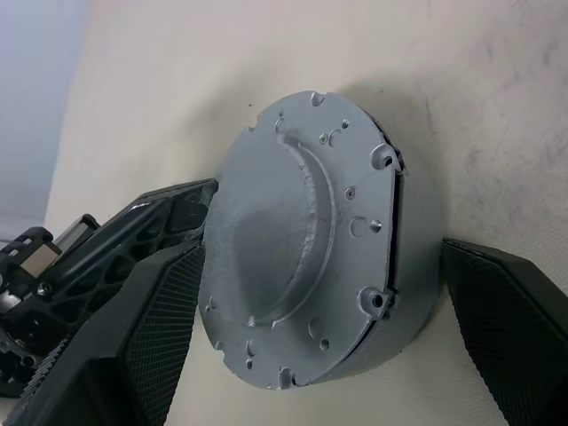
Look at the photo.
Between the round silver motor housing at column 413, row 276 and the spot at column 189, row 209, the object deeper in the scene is the spot at column 189, row 209.
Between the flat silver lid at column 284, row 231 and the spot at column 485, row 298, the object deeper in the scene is the flat silver lid at column 284, row 231.
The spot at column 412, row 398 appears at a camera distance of 10.0 cm.
